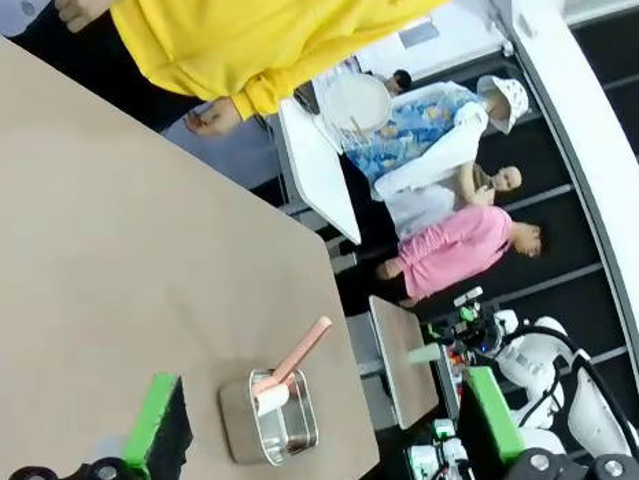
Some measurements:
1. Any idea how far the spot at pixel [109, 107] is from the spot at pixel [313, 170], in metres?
0.998 m.
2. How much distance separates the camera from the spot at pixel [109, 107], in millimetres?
581 mm.
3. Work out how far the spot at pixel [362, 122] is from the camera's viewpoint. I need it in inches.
84.4 in.
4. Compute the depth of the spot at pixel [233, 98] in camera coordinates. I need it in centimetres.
95.8 cm.
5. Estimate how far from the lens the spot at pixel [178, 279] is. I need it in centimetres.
61.8 cm.
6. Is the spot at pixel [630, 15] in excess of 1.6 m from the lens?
Yes.
